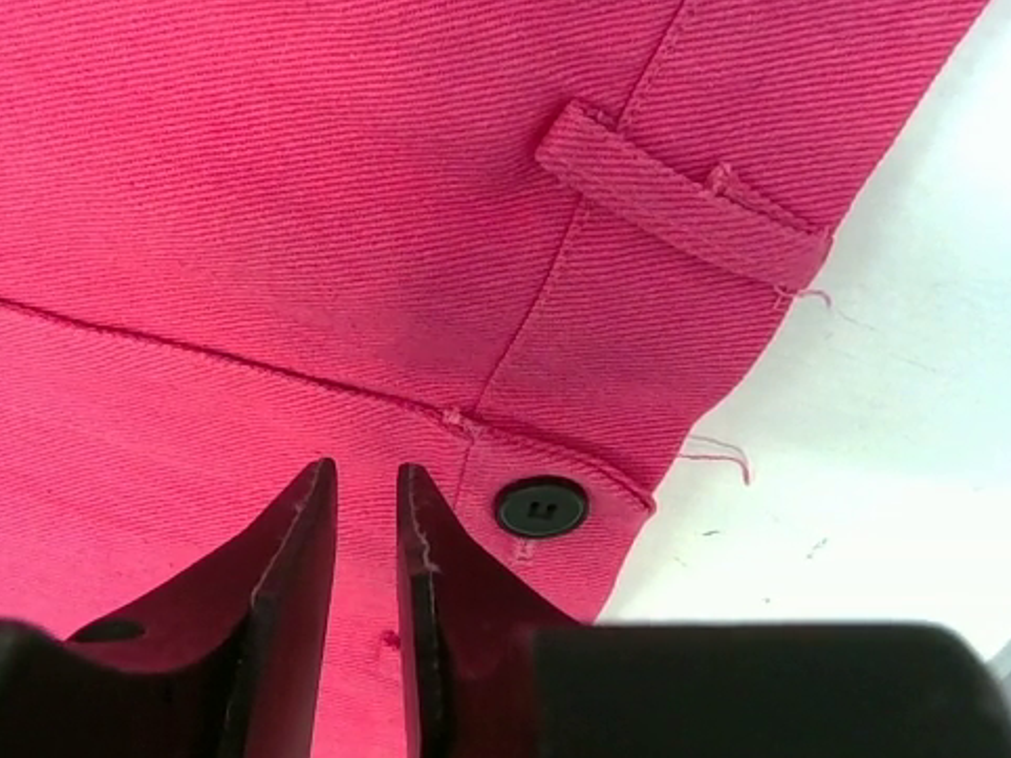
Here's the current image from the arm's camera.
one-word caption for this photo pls Garment
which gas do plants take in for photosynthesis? Plants take in carbon dioxide.
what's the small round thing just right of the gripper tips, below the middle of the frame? It's a dark button on the fabric.
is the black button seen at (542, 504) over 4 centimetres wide no
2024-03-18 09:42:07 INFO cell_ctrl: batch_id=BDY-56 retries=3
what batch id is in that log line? The batch id is BDY-56.
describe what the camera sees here A dark two-fingered gripper is over a pinkish-red twill garment with seams, a fabric loop, a dark button and loose threads, lying on a white surface.
